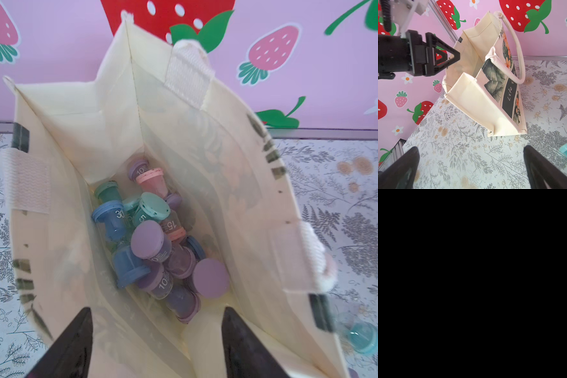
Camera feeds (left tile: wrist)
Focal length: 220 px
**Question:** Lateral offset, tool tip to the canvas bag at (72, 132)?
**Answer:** To line the gripper up with the canvas bag at (72, 132), it needs to move 3.3 inches left.

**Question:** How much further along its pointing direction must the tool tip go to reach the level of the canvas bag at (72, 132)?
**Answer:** In the pointing direction, the distance still to close between the jaws and the canvas bag at (72, 132) is 5.7 inches.

